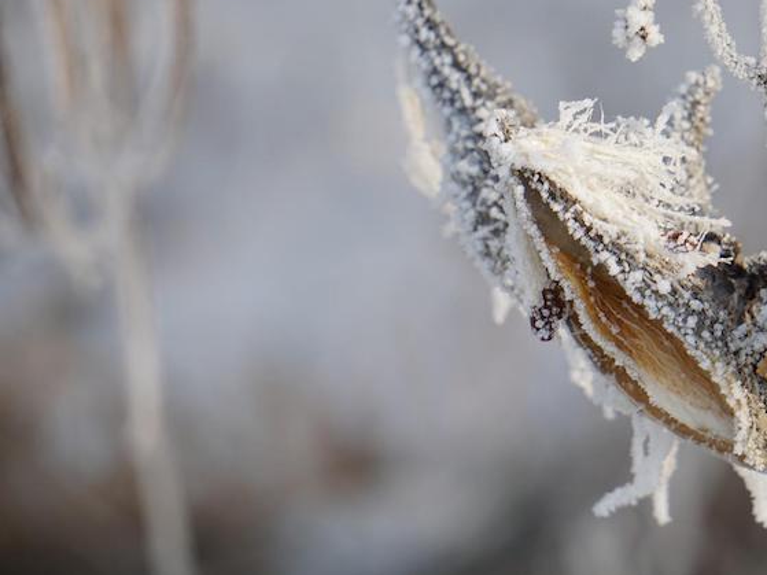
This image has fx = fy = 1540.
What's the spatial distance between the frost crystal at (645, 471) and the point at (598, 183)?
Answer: 0.050 metres
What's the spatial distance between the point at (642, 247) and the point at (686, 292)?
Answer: 0.010 metres
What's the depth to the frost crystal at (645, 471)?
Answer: 0.247 metres
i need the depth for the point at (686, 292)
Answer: 0.233 metres
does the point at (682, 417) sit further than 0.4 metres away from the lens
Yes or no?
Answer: No
